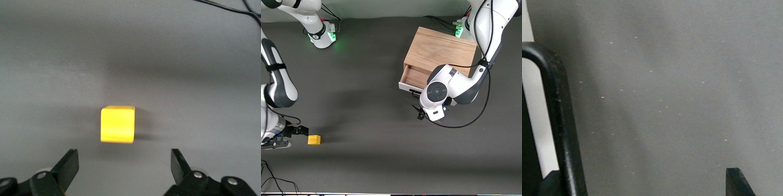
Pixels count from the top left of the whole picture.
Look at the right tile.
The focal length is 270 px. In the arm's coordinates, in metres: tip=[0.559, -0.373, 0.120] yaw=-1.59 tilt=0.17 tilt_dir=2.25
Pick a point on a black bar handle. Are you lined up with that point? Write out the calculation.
Black bar handle: pixel (562, 144)
Where the gripper would land: (671, 118)
Gap right in the image ≈ -0.035 m
Gap up in the image ≈ 0.040 m, ignoring height (the point only appears below the landing spot because of the viewpoint)
Image right, in the arm's axes = (cos(yaw), sin(yaw)) = (cos(-1.59), sin(-1.59)) = (-0.019, -1.000)
Image up, in the arm's axes = (-sin(yaw), cos(yaw)) = (1.000, -0.019)
Move = gap right × image right + gap up × image up = -0.035 × (-0.019, -1.000) + 0.040 × (1.000, -0.019) = (0.041, 0.034) m
Goal = tip + move = (0.559, -0.373) + (0.041, 0.034) = (0.600, -0.339) m
Length of the move = √(0.041² + 0.034²) = 0.053 m
Lined up (within 0.02 m)? 0.053 ≥ 0.02, so no
